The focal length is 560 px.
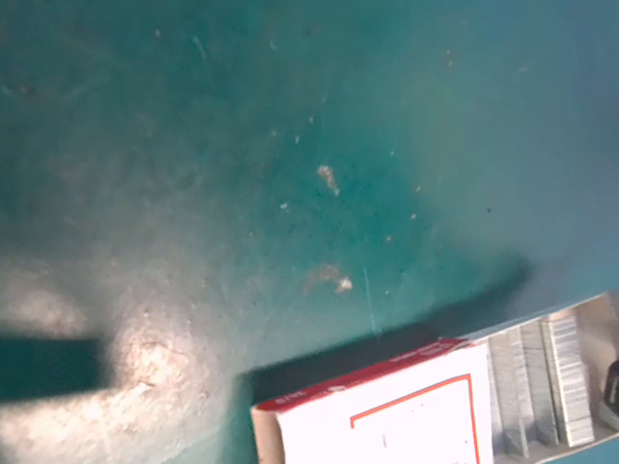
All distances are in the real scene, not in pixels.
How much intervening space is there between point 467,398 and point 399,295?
37 millimetres

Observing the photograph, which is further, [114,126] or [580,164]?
[580,164]

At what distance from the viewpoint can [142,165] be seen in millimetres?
94

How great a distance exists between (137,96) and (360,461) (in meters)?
0.10

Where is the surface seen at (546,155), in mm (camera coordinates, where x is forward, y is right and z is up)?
(176, 65, 19)

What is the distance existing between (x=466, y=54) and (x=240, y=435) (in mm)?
98

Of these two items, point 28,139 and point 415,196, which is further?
point 415,196

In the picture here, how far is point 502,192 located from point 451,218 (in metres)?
0.02

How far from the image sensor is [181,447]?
119mm

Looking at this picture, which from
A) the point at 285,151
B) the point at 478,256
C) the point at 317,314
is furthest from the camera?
the point at 478,256

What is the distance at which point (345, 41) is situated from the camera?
0.380ft

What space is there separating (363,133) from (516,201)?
6.7 centimetres

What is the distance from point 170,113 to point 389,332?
87 millimetres

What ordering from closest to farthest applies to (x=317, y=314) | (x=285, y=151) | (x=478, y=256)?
(x=285, y=151)
(x=317, y=314)
(x=478, y=256)

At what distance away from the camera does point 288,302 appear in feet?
0.42

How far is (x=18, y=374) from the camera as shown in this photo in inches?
3.52

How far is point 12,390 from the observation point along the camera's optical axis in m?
0.09

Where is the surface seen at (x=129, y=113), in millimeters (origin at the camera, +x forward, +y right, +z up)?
(90, -30, 18)

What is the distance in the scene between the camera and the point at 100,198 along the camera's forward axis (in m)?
0.09

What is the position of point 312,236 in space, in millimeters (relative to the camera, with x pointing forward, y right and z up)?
(125, 0, -2)

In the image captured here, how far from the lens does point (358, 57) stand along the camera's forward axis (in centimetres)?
11.9

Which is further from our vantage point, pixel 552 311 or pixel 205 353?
pixel 552 311

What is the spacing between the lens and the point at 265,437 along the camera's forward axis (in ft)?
0.43
